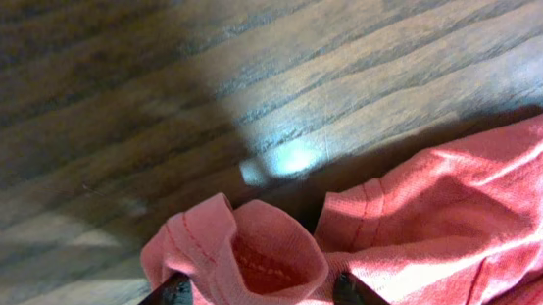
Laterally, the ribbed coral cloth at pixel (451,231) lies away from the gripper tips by 6.9 centimeters right.
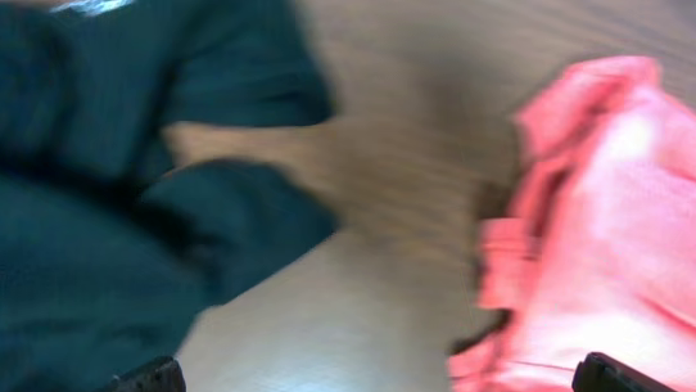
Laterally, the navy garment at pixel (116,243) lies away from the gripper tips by 14.7 centimeters left.
